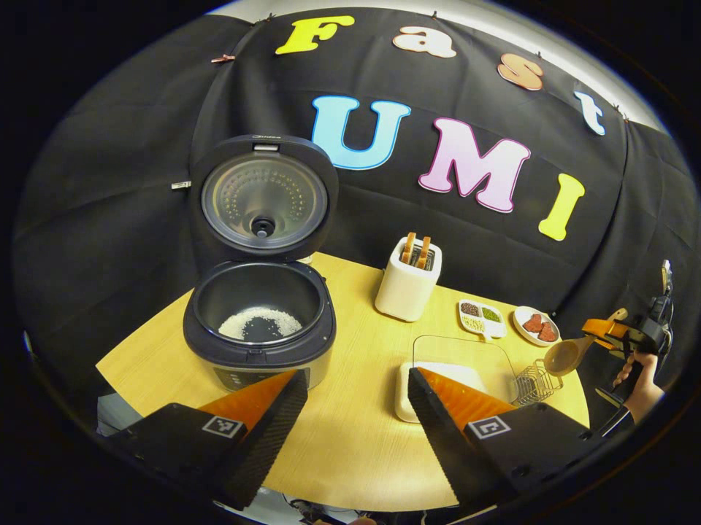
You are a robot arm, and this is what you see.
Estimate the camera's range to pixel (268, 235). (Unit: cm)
38.8 cm

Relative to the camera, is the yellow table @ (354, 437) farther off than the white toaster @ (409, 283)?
No

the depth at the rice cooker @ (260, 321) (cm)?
41.4 cm

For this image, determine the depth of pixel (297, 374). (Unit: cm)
13.8 cm

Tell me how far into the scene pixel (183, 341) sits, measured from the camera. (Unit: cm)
36.8 cm

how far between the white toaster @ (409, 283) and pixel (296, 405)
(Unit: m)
0.424 m

